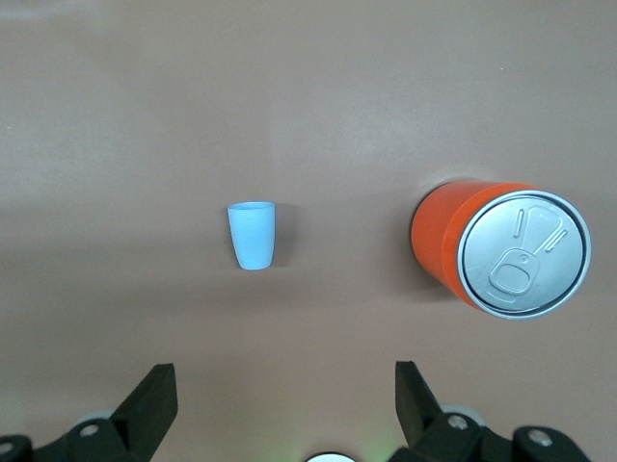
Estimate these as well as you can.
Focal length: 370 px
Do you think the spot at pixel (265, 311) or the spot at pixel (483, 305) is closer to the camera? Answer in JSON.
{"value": "spot at pixel (483, 305)"}
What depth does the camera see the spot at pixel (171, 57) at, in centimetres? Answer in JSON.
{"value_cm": 62.6}
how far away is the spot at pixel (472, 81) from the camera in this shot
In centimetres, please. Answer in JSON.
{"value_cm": 62.4}
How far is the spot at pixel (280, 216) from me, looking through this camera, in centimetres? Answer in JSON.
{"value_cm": 66.9}
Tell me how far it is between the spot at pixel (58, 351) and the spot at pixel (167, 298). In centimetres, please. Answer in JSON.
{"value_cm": 24.7}
